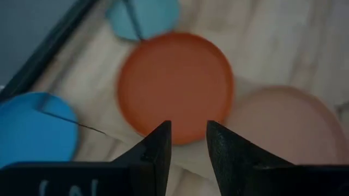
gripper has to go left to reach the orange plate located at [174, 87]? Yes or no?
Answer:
Yes
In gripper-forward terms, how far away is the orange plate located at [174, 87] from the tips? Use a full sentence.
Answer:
Along the tool axis, the orange plate located at [174, 87] sits beyond the tool tip by 20.4 cm.
